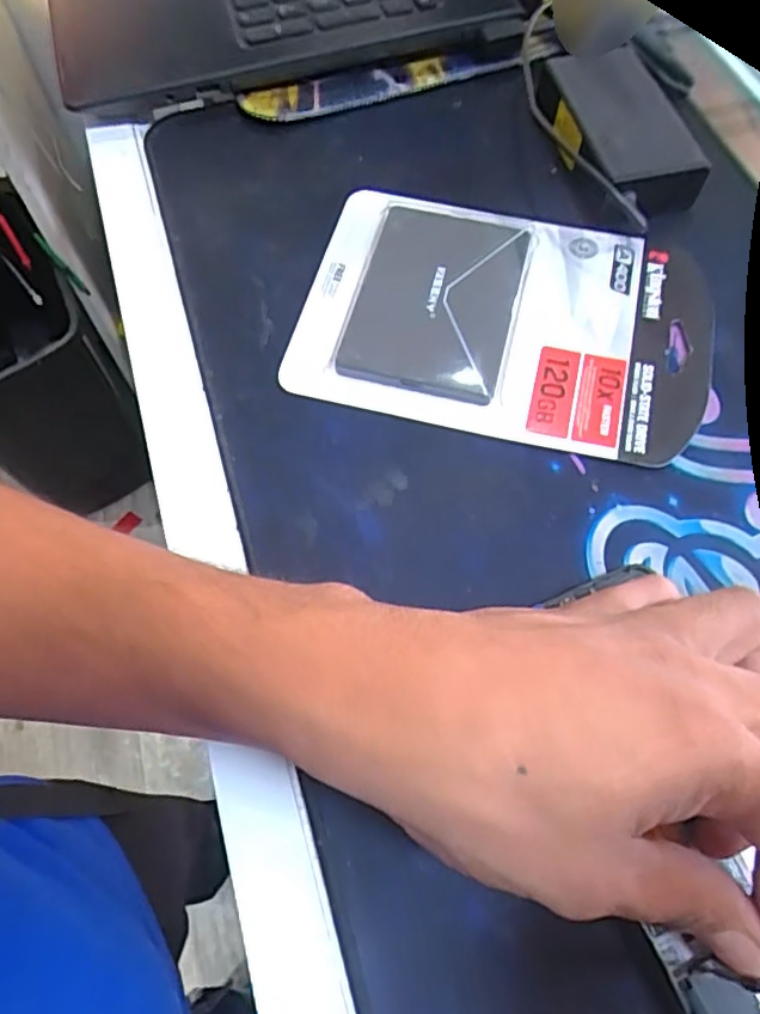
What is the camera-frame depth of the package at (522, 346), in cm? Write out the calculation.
Opposite edges: (308, 292), (713, 367)
Actual size across the line of sight ≈ 18.6 cm
Size in the image = √((713 − 308)² + (367 − 292)²) = 412 px
Focal length ≈ 670 px
Depth = focal length × actual size ÷ size in the image = 670 × 18.6 ÷ 412 = 30.2 cm
